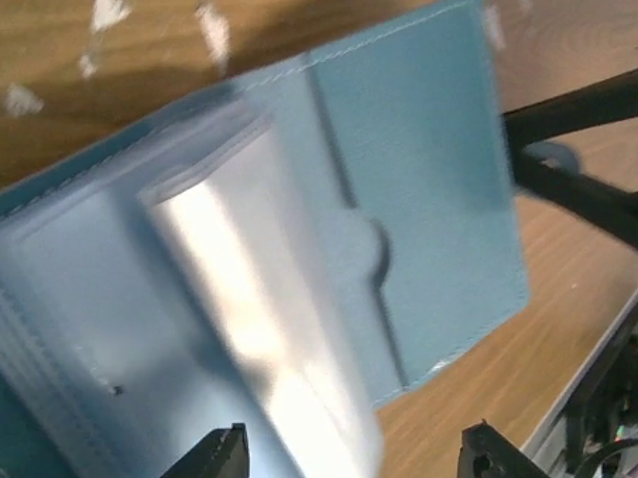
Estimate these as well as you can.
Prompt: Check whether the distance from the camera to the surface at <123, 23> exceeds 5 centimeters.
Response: Yes.

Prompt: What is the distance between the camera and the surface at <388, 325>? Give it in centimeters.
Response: 15.1 centimeters.

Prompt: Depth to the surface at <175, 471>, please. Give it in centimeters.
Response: 7.5 centimeters.

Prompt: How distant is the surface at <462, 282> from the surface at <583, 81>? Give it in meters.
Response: 0.197 meters.

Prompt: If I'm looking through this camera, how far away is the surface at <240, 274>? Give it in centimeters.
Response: 8.7 centimeters.

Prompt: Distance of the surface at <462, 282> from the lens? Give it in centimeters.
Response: 16.4 centimeters.

